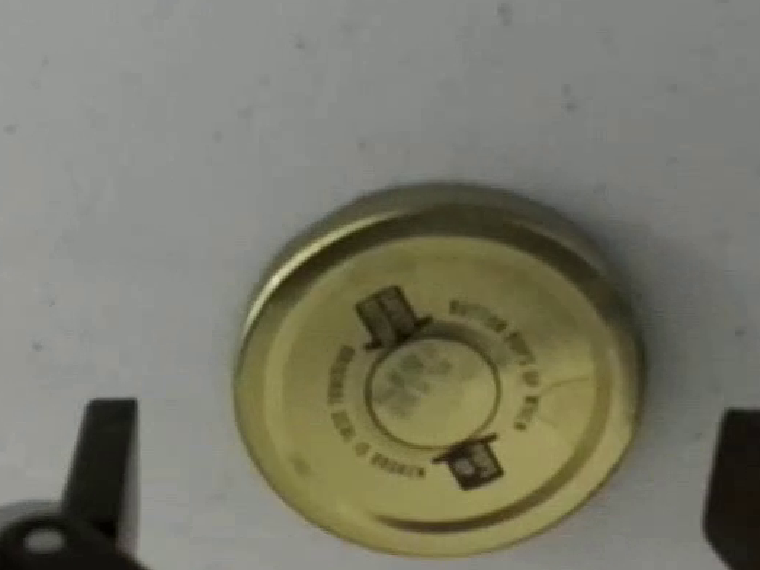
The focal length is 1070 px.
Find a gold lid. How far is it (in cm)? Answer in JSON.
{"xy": [439, 365], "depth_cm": 17.7}
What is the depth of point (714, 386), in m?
0.182
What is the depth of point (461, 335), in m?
0.174
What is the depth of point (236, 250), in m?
0.179
